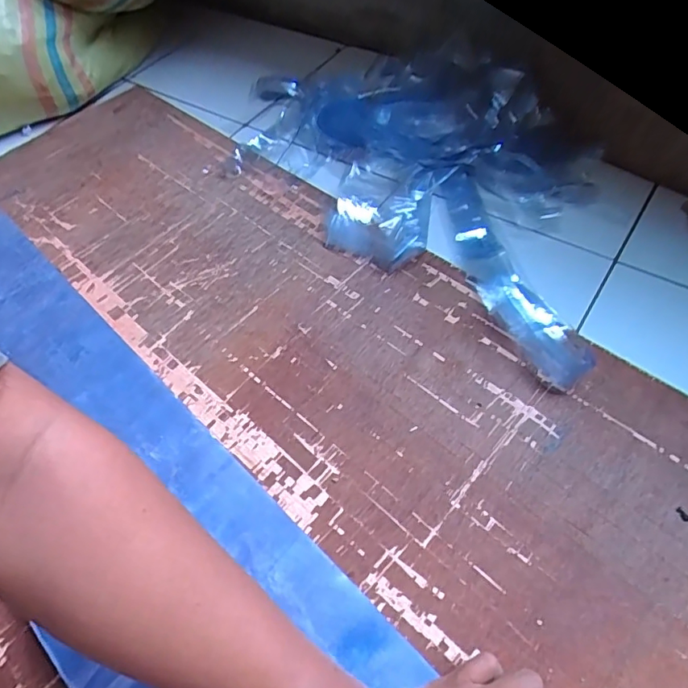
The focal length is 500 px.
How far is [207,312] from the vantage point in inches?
23.54

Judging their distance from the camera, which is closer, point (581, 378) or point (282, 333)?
point (581, 378)

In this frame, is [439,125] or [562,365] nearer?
[562,365]

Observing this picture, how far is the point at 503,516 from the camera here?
1.442 ft

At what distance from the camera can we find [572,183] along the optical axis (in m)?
0.678

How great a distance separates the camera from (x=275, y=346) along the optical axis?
0.563 metres

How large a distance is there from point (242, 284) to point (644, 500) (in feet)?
1.585

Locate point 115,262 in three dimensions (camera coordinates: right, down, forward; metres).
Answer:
(-0.304, -0.109, 0.664)

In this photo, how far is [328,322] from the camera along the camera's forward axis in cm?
57.5

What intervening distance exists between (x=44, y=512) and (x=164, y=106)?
2.819 ft

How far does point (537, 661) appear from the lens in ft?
1.234

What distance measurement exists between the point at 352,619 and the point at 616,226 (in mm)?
551

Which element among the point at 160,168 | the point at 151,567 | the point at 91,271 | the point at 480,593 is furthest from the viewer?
the point at 160,168

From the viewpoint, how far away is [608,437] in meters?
0.472

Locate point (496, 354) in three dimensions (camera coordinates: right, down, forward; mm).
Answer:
(165, 12, 539)

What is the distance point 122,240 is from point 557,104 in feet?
2.017

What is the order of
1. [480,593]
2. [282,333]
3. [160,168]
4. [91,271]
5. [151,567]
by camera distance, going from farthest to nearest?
1. [160,168]
2. [91,271]
3. [282,333]
4. [480,593]
5. [151,567]

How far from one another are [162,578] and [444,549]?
25.5 centimetres

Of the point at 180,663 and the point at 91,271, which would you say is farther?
the point at 91,271

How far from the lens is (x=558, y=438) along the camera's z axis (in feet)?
1.561

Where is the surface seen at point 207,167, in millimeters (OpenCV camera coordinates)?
(-211, -274, 773)

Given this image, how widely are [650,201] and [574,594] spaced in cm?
52.1

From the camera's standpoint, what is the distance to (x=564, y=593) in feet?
1.322
